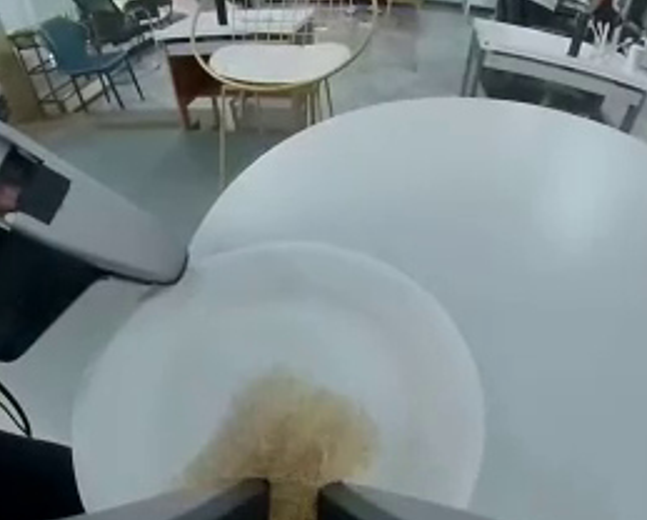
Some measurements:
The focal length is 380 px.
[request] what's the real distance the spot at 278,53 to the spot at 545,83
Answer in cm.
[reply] I get 112.0 centimetres.
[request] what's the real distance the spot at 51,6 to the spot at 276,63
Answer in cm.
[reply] I get 322.3 centimetres.
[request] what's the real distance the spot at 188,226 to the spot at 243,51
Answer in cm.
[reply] I get 68.6 centimetres.
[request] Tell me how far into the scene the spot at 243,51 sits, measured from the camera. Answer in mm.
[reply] That's 1116 millimetres.
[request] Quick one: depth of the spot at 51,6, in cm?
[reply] About 257.2 centimetres.
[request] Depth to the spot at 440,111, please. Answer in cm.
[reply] It's 33.8 centimetres away.
